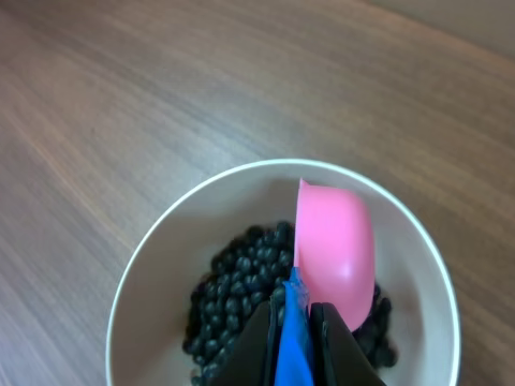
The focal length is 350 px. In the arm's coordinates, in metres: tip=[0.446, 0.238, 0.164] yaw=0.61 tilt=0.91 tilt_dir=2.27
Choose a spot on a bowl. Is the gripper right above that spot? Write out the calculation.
Bowl: pixel (246, 196)
Spot straight below the gripper: (324, 353)
Error right in the image ≈ -0.044 m
Error up in the image ≈ 0.087 m
Image right, in the arm's axes = (cos(yaw), sin(yaw)) = (cos(0.61), sin(0.61)) = (0.820, 0.573)
Image up, in the arm's axes = (-sin(yaw), cos(yaw)) = (-0.573, 0.820)
Move = error right × image right + error up × image up = -0.044 × (0.820, 0.573) + 0.087 × (-0.573, 0.820) = (-0.086, 0.046) m
Target = tip + move = (0.446, 0.238) + (-0.086, 0.046) = (0.360, 0.284) m
Length of the move = √((-0.086)² + 0.046²) = 0.098 m
Lined up (within 0.02 m)? 0.098 ≥ 0.02, so no
